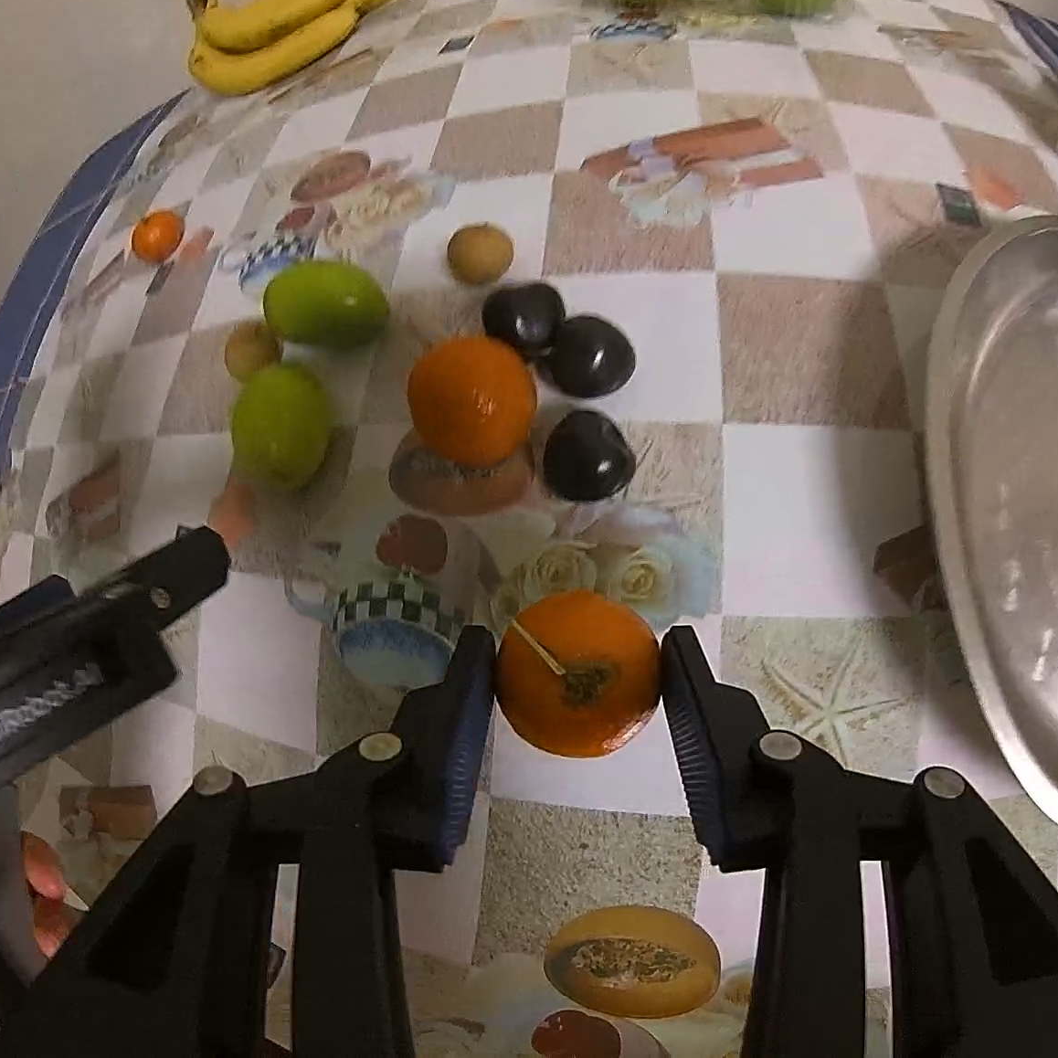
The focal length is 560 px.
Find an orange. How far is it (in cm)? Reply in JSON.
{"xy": [470, 392], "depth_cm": 16.0}
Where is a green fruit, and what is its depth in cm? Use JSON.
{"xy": [333, 305], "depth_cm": 19.0}
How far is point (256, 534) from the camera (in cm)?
19.9
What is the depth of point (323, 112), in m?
0.281
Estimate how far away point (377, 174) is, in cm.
24.7
